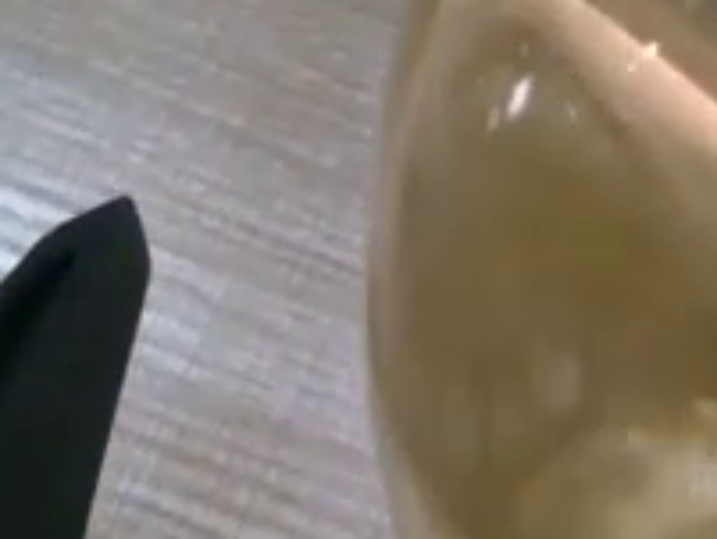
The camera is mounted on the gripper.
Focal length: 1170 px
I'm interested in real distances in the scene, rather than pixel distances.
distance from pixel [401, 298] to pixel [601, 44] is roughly 6 centimeters
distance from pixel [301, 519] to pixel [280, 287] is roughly 4 centimeters
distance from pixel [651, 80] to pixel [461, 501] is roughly 8 centimeters
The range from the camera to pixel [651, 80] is 20 centimeters.
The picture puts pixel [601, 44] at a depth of 21 centimeters.
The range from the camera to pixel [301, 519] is 19 centimeters.
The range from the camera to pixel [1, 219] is 21 centimeters.
